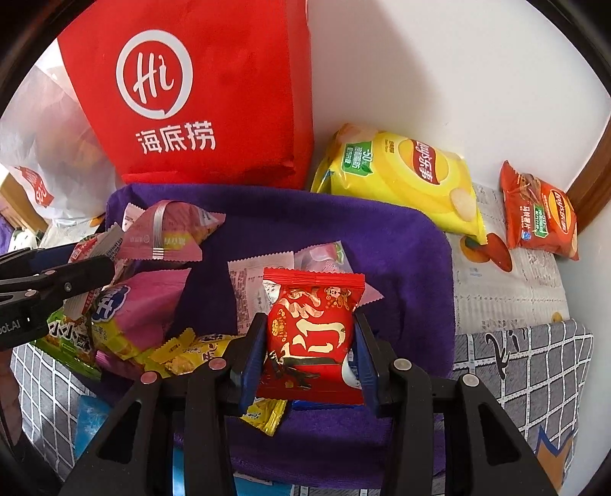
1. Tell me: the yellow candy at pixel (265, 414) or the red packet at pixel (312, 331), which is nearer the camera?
red packet
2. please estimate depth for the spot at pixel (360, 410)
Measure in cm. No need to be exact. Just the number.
13
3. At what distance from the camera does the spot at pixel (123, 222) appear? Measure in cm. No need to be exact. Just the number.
17
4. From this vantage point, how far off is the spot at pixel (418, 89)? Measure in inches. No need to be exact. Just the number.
7
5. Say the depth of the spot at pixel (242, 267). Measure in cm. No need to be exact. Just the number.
17
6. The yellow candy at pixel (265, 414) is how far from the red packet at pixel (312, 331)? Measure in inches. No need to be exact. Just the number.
3
